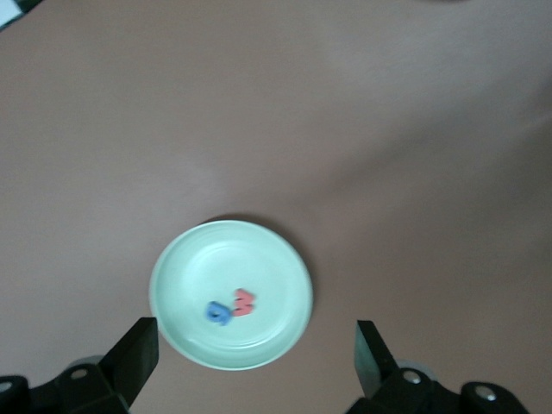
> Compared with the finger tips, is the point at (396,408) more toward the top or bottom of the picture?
The point at (396,408) is nearer the bottom of the picture than the finger tips.
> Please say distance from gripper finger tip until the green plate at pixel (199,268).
The gap between the jaw tips and the green plate at pixel (199,268) is about 28.2 cm.
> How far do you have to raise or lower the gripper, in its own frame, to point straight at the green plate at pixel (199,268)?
In the end effector's frame, the vertical correction needed to align with the green plate at pixel (199,268) is 3.6 cm down.
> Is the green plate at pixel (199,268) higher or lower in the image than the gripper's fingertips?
In the image, the green plate at pixel (199,268) appears higher than the gripper's fingertips.
